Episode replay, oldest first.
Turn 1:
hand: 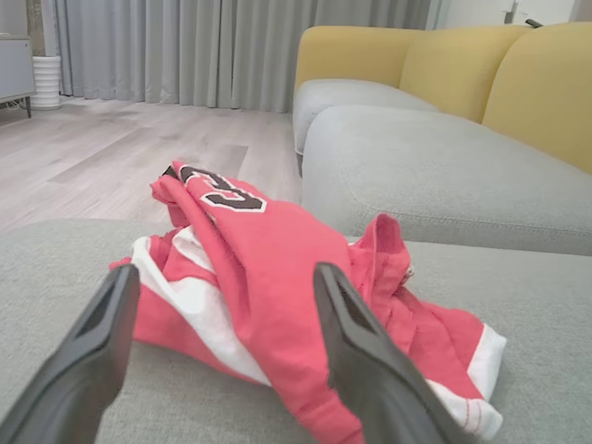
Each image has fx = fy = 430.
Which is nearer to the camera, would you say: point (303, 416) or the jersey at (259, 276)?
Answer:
Point (303, 416).
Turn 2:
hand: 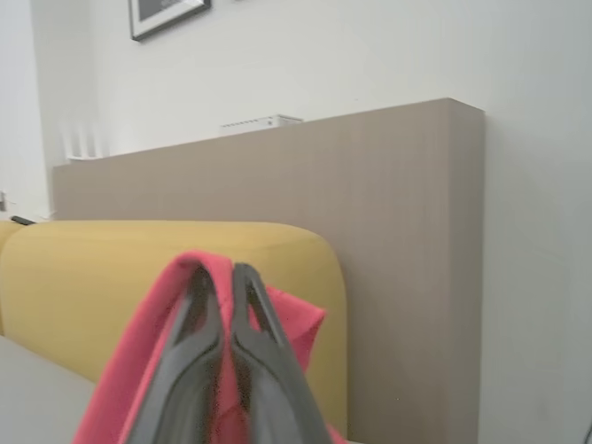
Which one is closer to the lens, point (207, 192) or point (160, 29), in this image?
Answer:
Point (207, 192).
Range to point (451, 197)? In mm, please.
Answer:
834 millimeters.
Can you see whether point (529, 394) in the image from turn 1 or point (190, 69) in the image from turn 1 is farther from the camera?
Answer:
Point (190, 69) in the image from turn 1.
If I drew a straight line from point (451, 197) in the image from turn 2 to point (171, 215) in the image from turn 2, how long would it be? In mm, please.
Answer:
760 millimeters.
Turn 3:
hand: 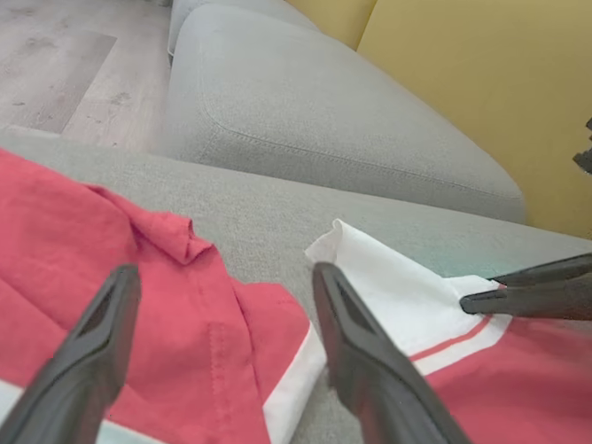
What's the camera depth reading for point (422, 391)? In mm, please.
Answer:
73 millimeters.
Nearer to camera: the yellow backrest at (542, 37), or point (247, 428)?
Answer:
Point (247, 428).
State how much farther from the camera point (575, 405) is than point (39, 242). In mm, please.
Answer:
84 millimeters.
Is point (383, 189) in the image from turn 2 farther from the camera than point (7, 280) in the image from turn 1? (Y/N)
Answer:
Y.
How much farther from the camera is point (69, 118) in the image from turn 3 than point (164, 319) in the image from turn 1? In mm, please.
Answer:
923 millimeters.
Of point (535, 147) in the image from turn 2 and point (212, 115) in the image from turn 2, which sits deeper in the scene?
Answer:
Point (212, 115) in the image from turn 2.
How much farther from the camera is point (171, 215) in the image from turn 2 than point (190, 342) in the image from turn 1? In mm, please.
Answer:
1015 millimeters.
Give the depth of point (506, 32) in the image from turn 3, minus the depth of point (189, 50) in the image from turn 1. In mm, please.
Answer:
-2572 millimeters.
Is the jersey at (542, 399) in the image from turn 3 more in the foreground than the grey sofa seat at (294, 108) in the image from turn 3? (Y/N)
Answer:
Y.
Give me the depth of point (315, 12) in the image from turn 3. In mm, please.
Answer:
2002 millimeters.
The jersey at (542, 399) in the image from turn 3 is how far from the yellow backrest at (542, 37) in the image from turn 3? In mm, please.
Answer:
830 millimeters.
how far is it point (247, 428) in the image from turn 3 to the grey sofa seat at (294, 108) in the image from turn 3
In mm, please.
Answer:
547 millimeters.
